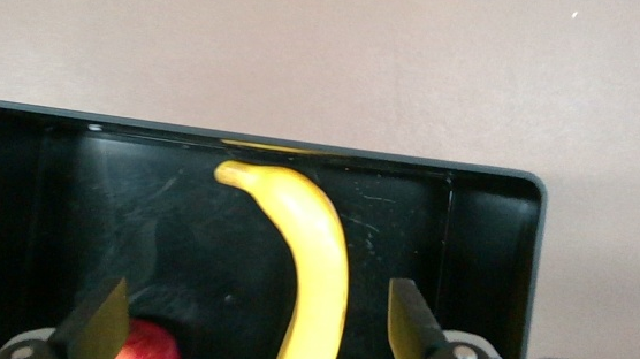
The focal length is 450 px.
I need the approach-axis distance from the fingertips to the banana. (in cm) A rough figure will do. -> 13
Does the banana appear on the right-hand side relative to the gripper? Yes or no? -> Yes
